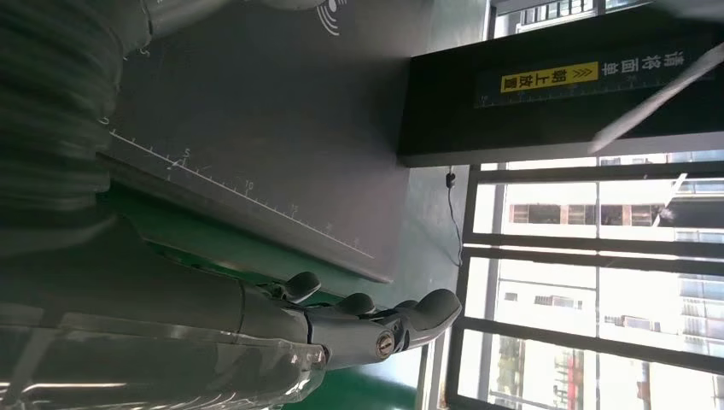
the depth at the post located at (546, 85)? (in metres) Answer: ~0.335 m
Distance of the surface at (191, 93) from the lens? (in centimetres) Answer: ~19.1 cm
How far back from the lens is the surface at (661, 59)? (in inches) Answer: ~11.6 in
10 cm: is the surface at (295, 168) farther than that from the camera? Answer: yep
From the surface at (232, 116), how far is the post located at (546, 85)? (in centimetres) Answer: ~28.0 cm
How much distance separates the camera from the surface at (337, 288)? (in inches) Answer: ~13.4 in
